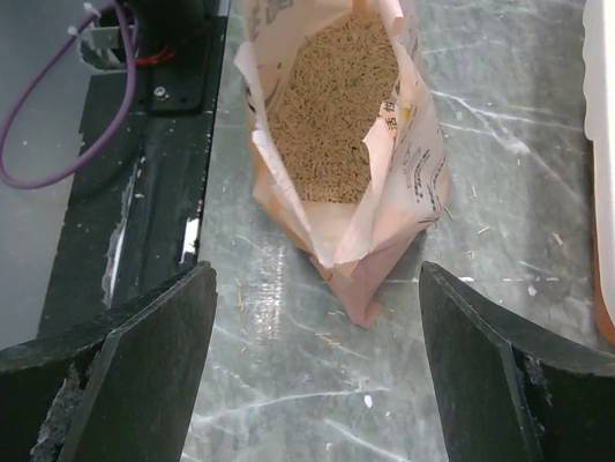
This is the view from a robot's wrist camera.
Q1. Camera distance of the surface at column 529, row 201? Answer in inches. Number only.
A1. 13.7

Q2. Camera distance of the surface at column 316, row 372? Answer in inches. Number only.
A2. 12.8

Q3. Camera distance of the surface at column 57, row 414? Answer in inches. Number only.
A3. 2.6

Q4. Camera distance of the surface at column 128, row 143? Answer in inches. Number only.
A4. 16.1

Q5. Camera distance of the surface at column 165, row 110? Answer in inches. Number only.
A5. 16.3

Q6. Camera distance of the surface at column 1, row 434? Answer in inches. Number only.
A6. 2.3

